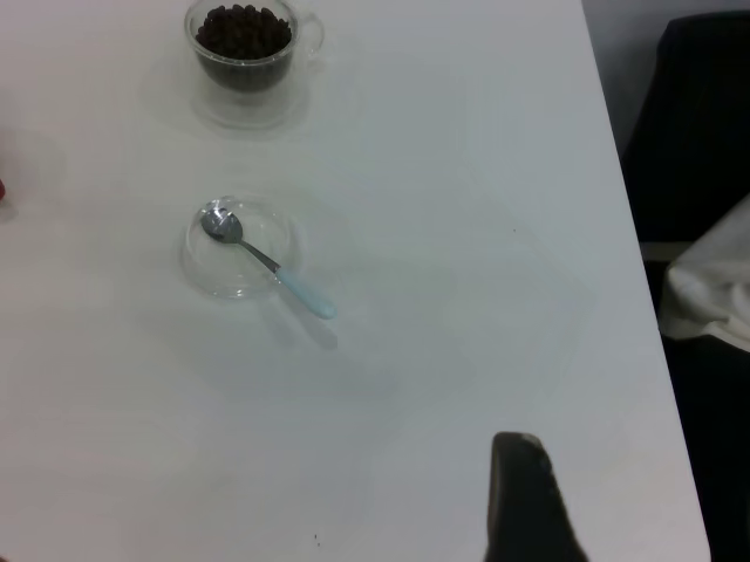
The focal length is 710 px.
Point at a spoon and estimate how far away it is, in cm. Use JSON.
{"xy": [223, 225], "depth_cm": 53.5}
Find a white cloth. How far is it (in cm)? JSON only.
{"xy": [707, 283], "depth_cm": 74.1}
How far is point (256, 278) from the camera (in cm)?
52.4
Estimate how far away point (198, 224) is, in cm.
54.0
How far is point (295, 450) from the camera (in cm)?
46.2
